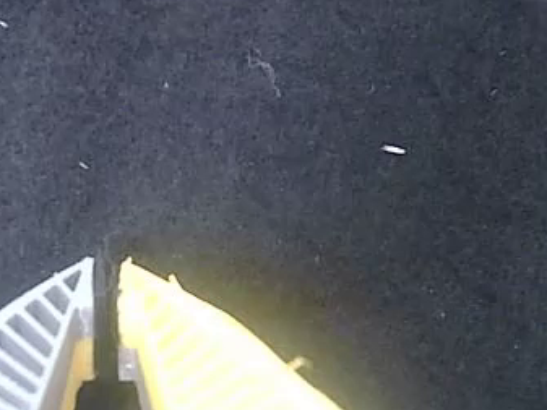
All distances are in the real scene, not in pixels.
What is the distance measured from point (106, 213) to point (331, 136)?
0.045 m

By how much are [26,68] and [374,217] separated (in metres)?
0.070

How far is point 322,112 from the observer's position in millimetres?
140

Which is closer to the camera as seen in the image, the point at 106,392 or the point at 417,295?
the point at 106,392

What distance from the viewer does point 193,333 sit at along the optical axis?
0.344ft

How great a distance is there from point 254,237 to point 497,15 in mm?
65

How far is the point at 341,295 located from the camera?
5.57 inches

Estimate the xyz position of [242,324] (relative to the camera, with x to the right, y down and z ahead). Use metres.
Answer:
(-0.006, 0.022, 0.136)

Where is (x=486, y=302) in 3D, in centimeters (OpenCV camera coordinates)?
(4.0, 1.8, 14.9)

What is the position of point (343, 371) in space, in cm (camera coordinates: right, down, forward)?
(1.3, 3.1, 14.2)

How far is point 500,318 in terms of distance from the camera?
0.492ft

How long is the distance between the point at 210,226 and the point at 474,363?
5.8 centimetres

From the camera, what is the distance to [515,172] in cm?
15.1

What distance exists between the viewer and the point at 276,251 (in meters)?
0.138

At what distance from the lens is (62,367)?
9.9 cm

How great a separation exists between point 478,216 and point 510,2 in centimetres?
4.2

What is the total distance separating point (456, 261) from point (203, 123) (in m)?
0.055

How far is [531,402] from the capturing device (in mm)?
152

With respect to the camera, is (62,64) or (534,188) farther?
(534,188)

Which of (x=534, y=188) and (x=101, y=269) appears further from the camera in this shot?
(x=534, y=188)

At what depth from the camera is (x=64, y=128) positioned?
0.127m
